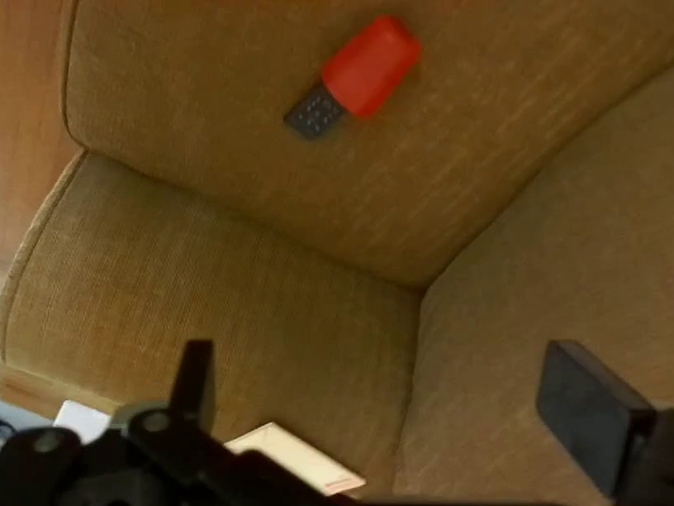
I'm curious how wide the red cup-like cover is.
1) 6.7 centimetres
2) 13.9 centimetres
=> 1
how far away is the red cup-like cover at (371, 67) from the black remote control at (315, 111)
1) 3.3 centimetres
2) 4.8 centimetres
3) 10.2 centimetres
4) 7.0 centimetres
=> 3
how far away is the black remote control from the camera in this shot
1) 38.5 centimetres
2) 20.9 centimetres
3) 70.9 centimetres
4) 130.6 centimetres
=> 3
Tell me how far into the scene the red cup-like cover sits, measured from the camera.
1) 103.6 centimetres
2) 62.1 centimetres
=> 2
